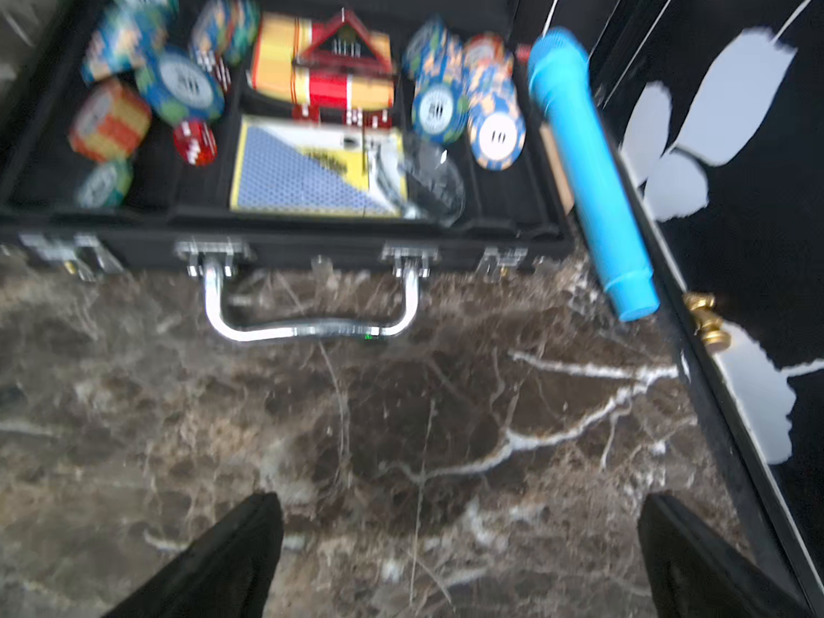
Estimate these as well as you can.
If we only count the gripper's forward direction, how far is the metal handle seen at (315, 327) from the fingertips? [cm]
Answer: about 10.7 centimetres
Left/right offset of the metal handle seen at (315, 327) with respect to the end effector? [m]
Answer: left by 0.076 metres
